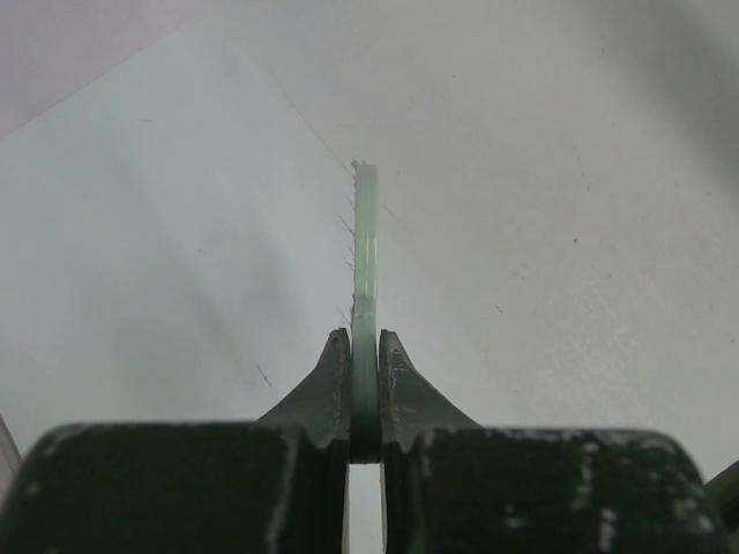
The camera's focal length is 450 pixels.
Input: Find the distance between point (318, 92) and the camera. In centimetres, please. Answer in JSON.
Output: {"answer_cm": 49.0}
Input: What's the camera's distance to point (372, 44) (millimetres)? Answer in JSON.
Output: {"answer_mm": 496}
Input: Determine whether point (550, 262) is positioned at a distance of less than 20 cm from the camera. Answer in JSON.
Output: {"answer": false}
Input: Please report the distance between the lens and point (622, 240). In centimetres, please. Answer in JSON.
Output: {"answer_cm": 44.7}
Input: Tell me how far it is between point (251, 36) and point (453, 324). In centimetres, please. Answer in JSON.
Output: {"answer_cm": 38.6}
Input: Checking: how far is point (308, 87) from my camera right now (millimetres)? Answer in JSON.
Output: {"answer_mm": 492}
